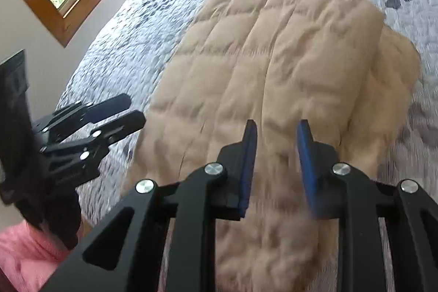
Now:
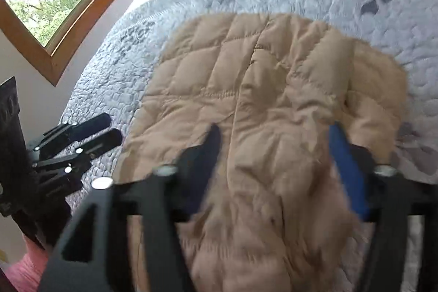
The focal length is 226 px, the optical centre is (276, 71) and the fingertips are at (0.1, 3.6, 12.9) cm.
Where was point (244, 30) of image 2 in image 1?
out of view
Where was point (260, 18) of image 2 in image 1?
out of view
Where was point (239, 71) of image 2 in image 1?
[274, 35]
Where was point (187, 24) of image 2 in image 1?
out of view
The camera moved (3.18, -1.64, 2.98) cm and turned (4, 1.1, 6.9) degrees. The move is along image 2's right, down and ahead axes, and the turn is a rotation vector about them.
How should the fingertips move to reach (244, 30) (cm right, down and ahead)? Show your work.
In image 1: out of view, so can't triangulate
Estimated depth ≈ 20.7 cm
Right of the camera ≈ -3.0 cm
Down from the camera ≈ -3.9 cm
From the fingertips = (right, down, depth) − fingertips = (-3.0, -3.9, 20.7) − (0.1, 3.6, 12.9) = (-3.1, -7.5, 7.8) cm
Between the fingers? no
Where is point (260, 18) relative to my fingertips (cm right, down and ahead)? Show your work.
In image 1: out of view, so can't triangulate
Estimated depth ≈ 20.8 cm
Right of the camera ≈ -1.6 cm
Down from the camera ≈ -5.0 cm
From the fingertips = (right, down, depth) − fingertips = (-1.6, -5.0, 20.8) − (0.1, 3.6, 12.9) = (-1.7, -8.6, 7.9) cm
Between the fingers? no
